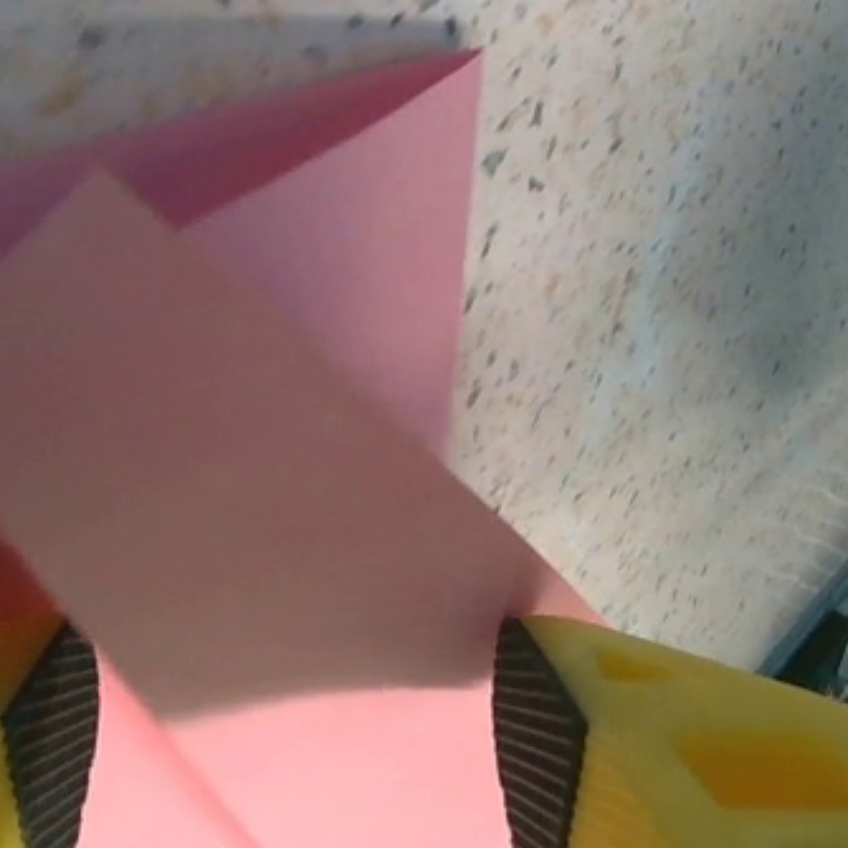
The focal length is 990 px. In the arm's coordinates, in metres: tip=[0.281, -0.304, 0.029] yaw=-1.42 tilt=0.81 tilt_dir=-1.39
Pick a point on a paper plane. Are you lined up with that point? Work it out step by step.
Paper plane: at (231, 454)
Where the gripper would land if lowered vertically: (221, 608)
Gap right in the image ≈ 0.003 m
Gap up in the image ≈ 0.018 m
Image right, in the arm's axes = (cos(yaw), sin(yaw)) = (cos(-1.42), sin(-1.42)) = (0.150, -0.989)
Image up, in the arm's axes = (-sin(yaw), cos(yaw)) = (0.989, 0.150)
Move = gap right · image right + gap up · image up = 0.003 · (0.150, -0.989) + 0.018 · (0.989, 0.150) = (0.018, 0.000) m
Target = tip + move = (0.281, -0.304) + (0.018, 0.000) = (0.299, -0.304) m
Length of the move = √(0.018² + 0.000²) = 0.018 m
Lined up (within 0.02 m)? 0.018 < 0.02, so yes
